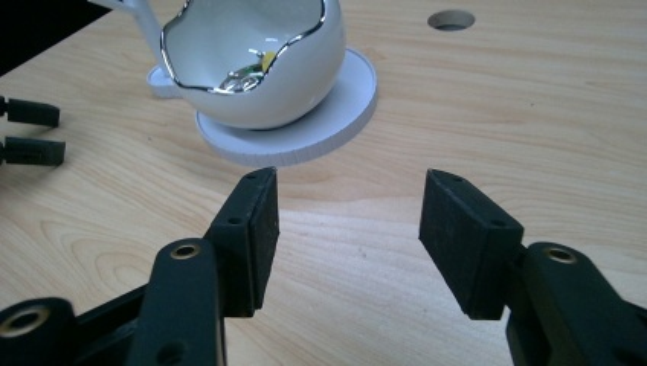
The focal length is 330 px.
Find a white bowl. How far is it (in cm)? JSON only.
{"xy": [252, 51], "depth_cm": 29.6}
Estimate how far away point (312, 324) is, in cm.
18.4
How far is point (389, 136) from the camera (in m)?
0.263
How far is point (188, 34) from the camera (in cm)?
26.6
